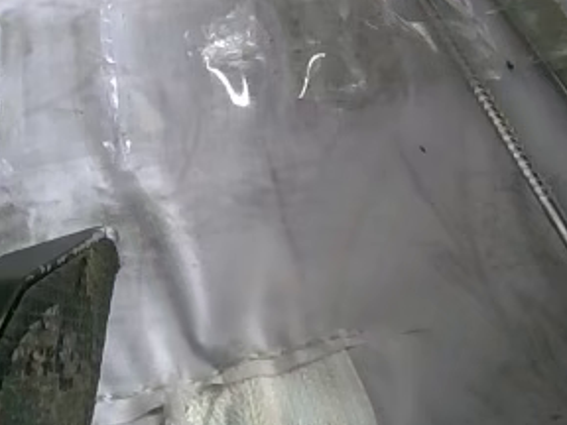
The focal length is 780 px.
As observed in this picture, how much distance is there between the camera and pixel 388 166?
0.109 metres

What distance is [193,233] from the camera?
106mm

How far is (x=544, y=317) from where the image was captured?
0.312 ft

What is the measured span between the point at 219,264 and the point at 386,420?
0.030 metres

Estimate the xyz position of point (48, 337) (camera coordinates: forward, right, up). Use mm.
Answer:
(81, -24, -13)

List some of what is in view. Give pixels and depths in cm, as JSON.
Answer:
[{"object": "thin probe", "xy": [510, 150], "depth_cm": 10.9}]

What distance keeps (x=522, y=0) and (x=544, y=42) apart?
0.010 m

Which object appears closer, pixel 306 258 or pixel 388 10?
pixel 306 258

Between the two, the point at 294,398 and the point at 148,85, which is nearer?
the point at 294,398

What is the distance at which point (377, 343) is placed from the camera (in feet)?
0.307

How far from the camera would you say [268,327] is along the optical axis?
9.6 centimetres

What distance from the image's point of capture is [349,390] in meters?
0.092

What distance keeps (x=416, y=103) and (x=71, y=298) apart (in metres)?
0.057

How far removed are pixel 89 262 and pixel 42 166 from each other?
2.6cm

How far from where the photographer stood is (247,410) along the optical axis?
0.091m

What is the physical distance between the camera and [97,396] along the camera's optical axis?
9.3 cm

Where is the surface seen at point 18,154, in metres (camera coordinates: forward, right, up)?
(0.115, -0.039, 0.009)
